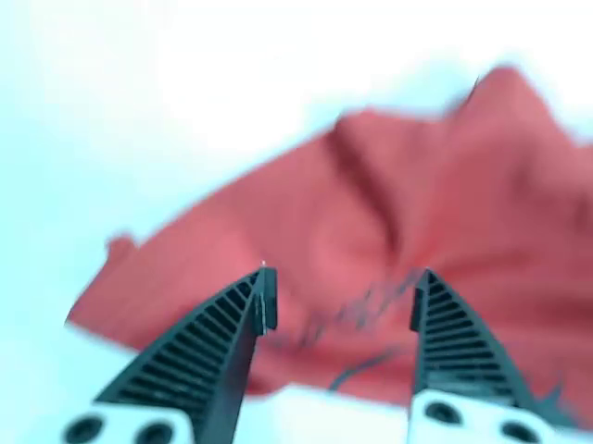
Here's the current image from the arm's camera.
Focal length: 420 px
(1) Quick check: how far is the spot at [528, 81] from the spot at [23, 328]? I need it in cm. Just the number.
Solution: 29.9
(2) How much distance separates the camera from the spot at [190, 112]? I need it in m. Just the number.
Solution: 0.206
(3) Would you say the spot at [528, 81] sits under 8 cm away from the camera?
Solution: No
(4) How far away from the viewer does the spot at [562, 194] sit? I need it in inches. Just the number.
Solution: 7.7
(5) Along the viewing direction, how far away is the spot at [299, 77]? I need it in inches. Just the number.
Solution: 7.8
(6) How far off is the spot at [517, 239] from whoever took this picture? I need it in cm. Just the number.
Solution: 20.5
